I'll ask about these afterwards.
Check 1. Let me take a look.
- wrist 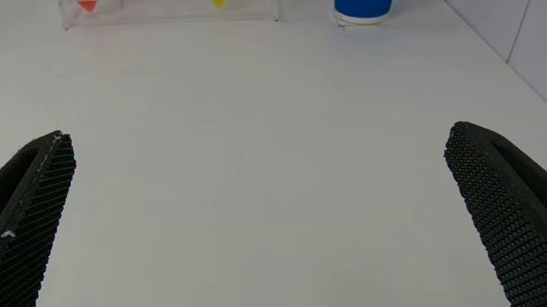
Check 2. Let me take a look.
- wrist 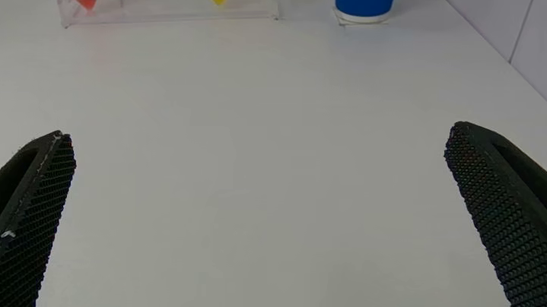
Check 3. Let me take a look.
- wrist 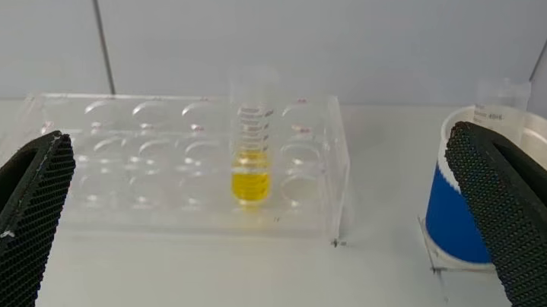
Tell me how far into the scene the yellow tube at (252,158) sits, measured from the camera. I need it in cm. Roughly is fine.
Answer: 32
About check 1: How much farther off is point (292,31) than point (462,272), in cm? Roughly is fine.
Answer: 24
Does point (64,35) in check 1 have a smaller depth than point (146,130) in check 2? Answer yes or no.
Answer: no
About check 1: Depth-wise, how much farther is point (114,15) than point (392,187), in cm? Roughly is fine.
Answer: 21
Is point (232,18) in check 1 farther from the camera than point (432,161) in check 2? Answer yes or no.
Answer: yes
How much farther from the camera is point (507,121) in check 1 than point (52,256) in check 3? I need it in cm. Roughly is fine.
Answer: 6
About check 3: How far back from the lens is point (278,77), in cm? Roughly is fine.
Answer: 48
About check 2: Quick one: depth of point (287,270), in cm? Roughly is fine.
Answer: 27
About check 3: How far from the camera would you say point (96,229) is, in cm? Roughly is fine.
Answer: 36
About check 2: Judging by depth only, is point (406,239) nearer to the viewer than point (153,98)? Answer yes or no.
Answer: yes
